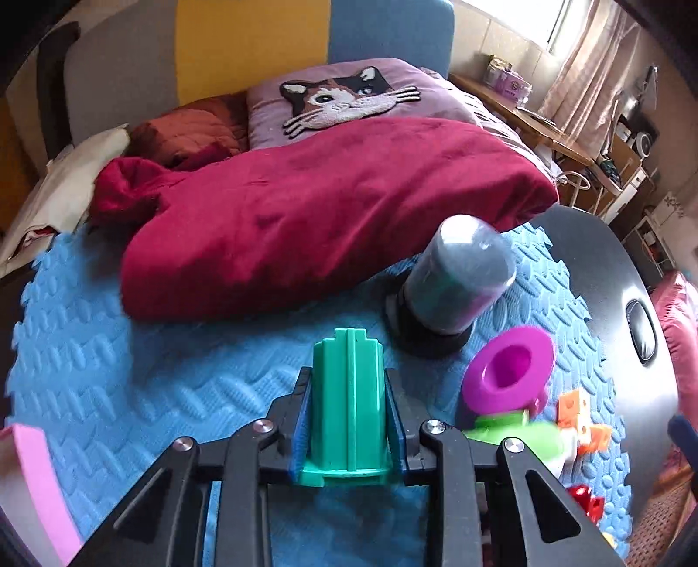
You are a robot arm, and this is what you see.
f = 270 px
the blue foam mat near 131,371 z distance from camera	11.7 centimetres
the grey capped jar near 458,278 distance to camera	10.2 centimetres
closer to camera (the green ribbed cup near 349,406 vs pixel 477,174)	the green ribbed cup near 349,406
